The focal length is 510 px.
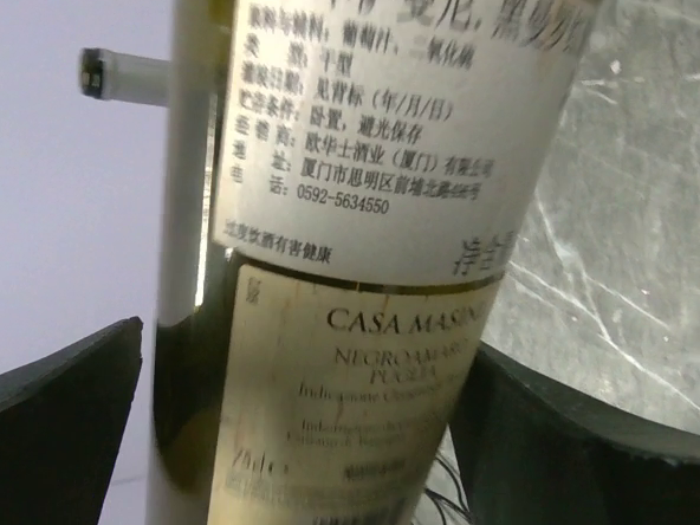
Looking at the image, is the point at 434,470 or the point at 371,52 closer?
the point at 371,52

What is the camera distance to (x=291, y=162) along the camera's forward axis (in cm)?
7.9

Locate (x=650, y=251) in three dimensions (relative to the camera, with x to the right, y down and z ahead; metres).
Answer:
(0.182, -0.007, 0.322)

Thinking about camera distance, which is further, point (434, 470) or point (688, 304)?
point (434, 470)

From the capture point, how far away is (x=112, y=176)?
1.953 ft

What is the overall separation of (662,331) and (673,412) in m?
0.05

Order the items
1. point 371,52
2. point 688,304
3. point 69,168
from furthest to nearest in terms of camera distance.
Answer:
point 69,168
point 688,304
point 371,52

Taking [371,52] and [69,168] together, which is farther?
[69,168]

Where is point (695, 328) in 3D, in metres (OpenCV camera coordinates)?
(0.196, 0.038, 0.303)

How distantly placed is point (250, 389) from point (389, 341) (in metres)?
0.03

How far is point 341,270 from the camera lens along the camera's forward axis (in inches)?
3.28

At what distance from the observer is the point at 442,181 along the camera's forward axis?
0.08m

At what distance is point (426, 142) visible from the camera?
0.257 ft

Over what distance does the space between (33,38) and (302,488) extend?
0.60 metres

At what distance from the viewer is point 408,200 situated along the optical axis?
3.19 inches

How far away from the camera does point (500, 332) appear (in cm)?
41.3

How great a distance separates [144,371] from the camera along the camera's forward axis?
0.68 meters

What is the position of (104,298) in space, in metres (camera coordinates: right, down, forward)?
(-0.312, 0.046, 0.625)

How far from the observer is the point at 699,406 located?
0.30 m

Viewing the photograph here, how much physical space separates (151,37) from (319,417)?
0.61m

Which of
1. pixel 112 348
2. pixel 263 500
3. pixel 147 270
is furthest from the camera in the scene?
pixel 147 270

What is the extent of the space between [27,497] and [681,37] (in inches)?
14.73

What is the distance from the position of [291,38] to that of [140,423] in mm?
742
